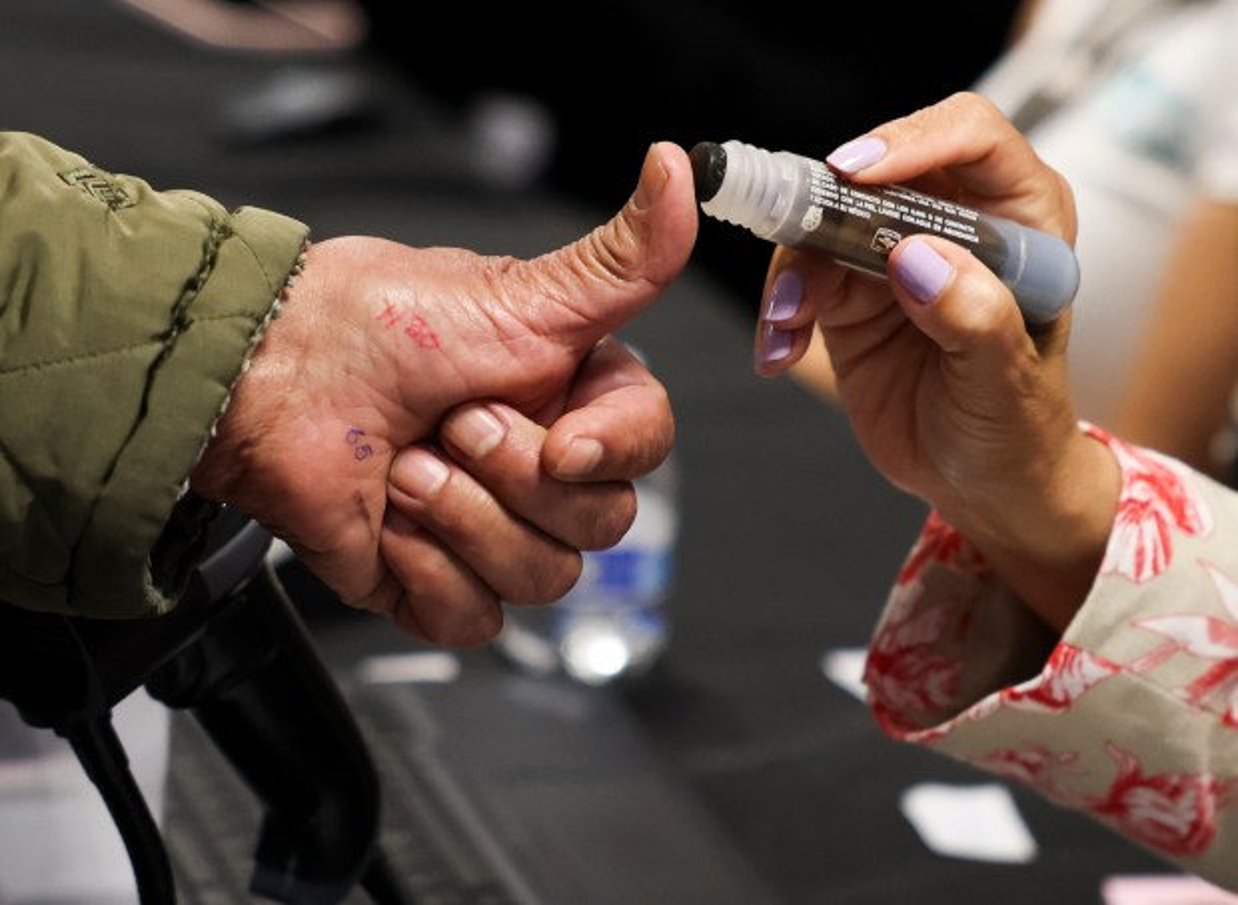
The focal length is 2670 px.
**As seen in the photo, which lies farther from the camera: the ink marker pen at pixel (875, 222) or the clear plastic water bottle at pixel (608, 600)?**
Of the ink marker pen at pixel (875, 222) and the clear plastic water bottle at pixel (608, 600), the camera is farther from the clear plastic water bottle.

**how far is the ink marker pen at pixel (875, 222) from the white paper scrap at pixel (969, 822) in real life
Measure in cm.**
As the crow flies, the white paper scrap at pixel (969, 822) to the ink marker pen at pixel (875, 222) is 31 cm.

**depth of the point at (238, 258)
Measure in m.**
The z-distance from the camera to the point at (238, 258) is 0.70 m.

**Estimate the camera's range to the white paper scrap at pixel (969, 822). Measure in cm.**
The white paper scrap at pixel (969, 822) has a depth from the camera of 95 cm.

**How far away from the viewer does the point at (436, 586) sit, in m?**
From the viewpoint of this photo, the point at (436, 586) is 0.75 m away.

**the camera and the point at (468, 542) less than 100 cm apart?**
Yes.

